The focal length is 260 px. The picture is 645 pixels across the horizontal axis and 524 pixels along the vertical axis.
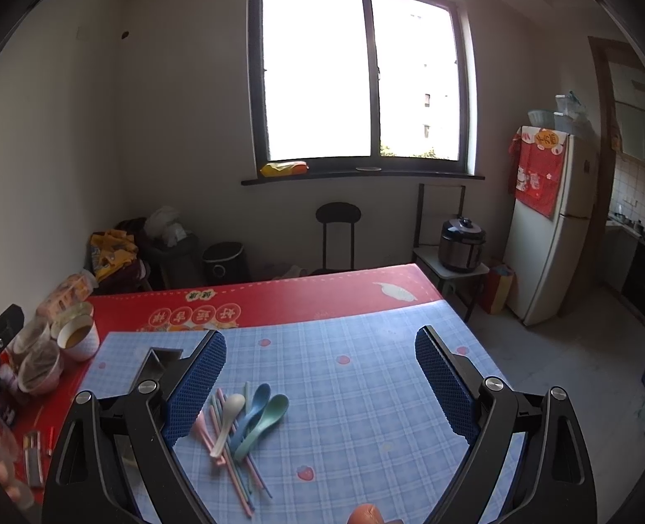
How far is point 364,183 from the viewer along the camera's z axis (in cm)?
139.3

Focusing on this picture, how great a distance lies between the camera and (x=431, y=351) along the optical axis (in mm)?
95

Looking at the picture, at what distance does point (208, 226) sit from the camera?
1355 millimetres

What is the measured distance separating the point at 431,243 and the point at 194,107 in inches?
66.02

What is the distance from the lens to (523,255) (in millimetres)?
1405

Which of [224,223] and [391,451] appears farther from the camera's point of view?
[224,223]

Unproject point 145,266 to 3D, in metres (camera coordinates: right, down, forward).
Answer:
(-0.814, 0.017, 0.979)

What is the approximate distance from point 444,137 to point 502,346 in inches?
57.13

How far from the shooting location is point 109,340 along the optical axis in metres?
0.51

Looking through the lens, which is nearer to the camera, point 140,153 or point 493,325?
point 140,153

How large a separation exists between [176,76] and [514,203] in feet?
8.00

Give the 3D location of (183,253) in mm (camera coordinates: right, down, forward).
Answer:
(-704, -43, 1165)

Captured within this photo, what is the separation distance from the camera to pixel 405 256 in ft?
5.45

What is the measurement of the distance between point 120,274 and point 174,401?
1083mm

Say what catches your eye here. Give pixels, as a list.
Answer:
- fridge (555, 226)

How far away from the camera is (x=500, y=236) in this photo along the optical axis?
1.70 m

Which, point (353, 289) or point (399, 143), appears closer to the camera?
point (353, 289)

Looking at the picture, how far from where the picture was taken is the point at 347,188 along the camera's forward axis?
138.8cm
